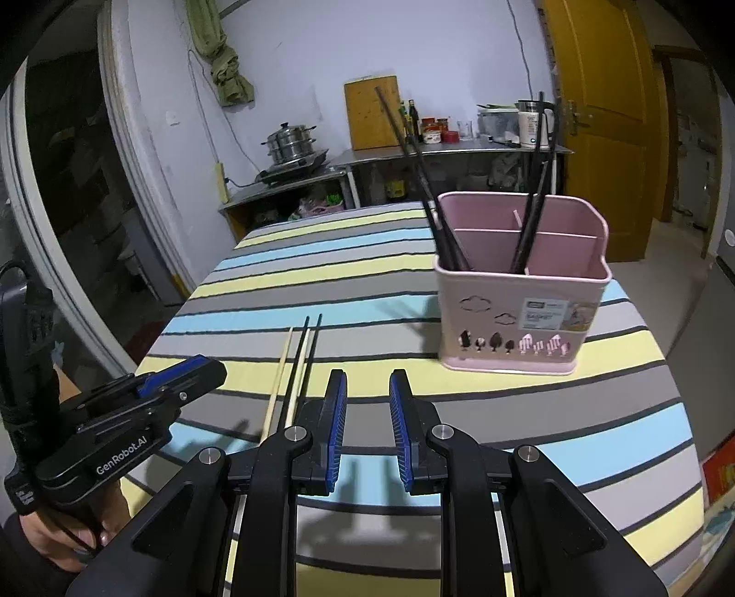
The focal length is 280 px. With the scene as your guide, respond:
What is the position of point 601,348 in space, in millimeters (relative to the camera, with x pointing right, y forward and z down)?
(257, 225, 44)

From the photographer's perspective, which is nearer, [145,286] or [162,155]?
[162,155]

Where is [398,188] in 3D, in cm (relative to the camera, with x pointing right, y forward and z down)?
(19.4, 154.1, -70.1)

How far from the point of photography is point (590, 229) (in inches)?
7.23

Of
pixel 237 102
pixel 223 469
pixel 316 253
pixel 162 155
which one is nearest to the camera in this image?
pixel 223 469

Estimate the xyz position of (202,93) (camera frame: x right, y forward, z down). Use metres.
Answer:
(-0.950, 1.076, -1.252)

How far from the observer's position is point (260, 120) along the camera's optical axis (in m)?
1.454

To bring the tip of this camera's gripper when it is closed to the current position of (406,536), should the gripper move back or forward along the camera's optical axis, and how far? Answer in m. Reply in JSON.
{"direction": "forward", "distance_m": 0.025}

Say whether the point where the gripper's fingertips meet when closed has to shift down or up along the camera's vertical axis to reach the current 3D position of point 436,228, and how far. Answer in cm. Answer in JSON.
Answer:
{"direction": "up", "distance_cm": 10.0}

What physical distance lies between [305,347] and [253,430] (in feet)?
0.391

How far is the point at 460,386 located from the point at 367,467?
11.2 cm

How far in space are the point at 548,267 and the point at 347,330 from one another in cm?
23.4

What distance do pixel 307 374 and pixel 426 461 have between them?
0.807 feet

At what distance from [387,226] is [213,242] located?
120.5 cm

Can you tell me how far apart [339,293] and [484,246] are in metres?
0.233

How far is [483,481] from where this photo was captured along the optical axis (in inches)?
2.23

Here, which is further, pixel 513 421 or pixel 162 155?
pixel 162 155

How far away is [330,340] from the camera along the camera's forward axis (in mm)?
336

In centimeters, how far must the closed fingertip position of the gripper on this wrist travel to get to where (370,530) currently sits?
13.4

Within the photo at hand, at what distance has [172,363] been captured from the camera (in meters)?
0.363

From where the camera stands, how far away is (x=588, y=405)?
189mm

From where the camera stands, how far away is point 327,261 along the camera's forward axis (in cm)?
49.3

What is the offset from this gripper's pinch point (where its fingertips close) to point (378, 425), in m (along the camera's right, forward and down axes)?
(0.010, 0.108, 0.068)

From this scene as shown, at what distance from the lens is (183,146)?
1.045 meters

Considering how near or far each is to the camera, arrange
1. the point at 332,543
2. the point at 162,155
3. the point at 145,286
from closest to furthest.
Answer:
1. the point at 332,543
2. the point at 162,155
3. the point at 145,286

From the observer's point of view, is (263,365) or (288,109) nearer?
(263,365)

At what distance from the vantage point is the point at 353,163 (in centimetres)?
119.2
